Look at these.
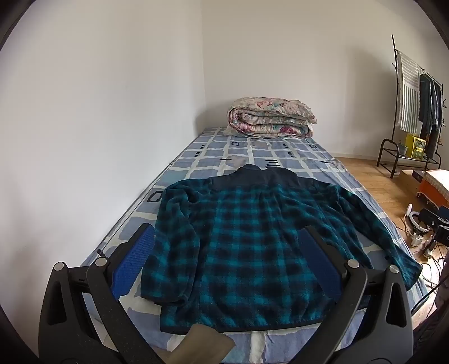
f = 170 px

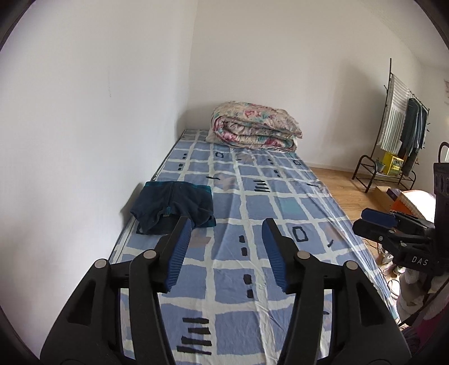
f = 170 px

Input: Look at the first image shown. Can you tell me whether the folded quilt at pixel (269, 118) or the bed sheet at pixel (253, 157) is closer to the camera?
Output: the bed sheet
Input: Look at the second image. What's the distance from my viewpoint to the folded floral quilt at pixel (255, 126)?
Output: approximately 1.26 m
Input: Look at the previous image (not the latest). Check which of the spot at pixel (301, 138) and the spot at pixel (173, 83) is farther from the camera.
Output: the spot at pixel (301, 138)
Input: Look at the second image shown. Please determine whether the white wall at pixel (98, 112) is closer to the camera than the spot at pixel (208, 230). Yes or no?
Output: yes
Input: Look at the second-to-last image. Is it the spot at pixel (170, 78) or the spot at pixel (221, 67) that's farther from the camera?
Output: the spot at pixel (221, 67)
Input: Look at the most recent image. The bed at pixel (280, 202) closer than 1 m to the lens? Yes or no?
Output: yes
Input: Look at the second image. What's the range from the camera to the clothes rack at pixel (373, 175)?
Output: approximately 1.54 m
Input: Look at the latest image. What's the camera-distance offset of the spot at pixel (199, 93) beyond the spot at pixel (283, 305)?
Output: approximately 1.28 m
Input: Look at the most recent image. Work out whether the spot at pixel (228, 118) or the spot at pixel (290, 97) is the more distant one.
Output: the spot at pixel (290, 97)
